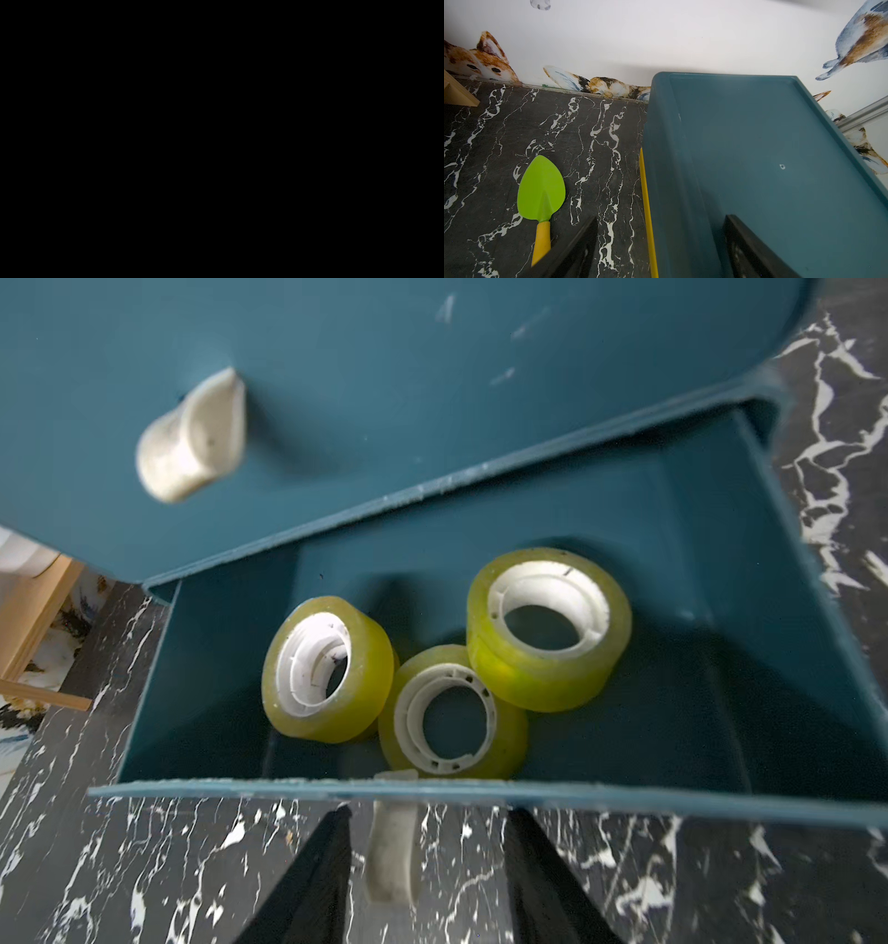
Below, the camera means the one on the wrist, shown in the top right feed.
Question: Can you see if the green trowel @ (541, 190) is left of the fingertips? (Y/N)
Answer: Y

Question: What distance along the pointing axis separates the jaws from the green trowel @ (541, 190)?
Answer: 5.5 in

